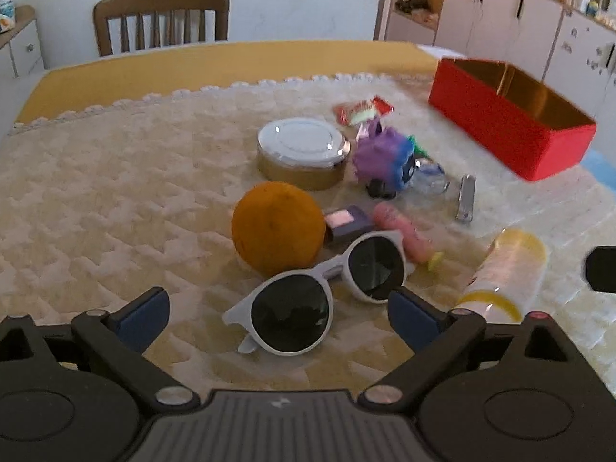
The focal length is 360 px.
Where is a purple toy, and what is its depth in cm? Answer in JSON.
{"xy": [384, 162], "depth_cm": 24.6}
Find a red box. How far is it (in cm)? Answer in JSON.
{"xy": [527, 125], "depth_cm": 28.8}
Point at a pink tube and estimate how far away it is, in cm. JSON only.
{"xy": [419, 250], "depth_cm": 21.9}
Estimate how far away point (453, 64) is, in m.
0.396
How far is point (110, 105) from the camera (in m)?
0.363
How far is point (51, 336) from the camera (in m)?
0.078
